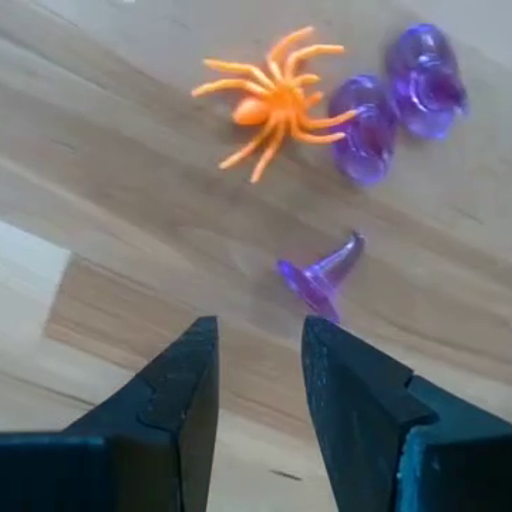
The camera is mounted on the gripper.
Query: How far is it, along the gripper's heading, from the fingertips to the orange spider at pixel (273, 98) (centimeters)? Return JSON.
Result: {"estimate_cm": 1.1}
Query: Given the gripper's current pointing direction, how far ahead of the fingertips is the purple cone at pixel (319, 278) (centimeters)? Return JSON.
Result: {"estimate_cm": 2.0}
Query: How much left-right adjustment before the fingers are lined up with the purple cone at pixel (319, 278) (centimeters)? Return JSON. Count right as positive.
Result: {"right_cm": 1.5}
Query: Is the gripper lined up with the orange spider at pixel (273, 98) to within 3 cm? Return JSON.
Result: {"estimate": false}
